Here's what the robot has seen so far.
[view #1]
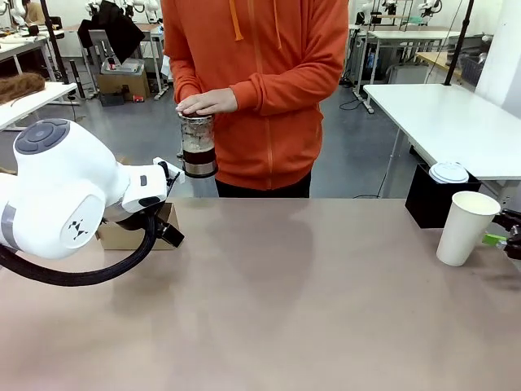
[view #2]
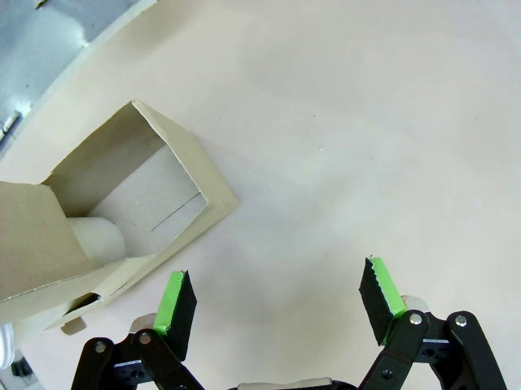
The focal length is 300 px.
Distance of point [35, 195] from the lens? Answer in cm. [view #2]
15.1 cm
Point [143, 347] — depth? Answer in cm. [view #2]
8.4 cm
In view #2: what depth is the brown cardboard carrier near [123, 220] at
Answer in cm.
26.0 cm
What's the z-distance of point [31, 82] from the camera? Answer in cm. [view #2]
136.3 cm
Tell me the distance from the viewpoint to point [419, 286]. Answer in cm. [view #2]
21.8 cm
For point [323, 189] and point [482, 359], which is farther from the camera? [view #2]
point [323, 189]
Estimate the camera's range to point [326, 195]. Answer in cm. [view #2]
23.4 cm
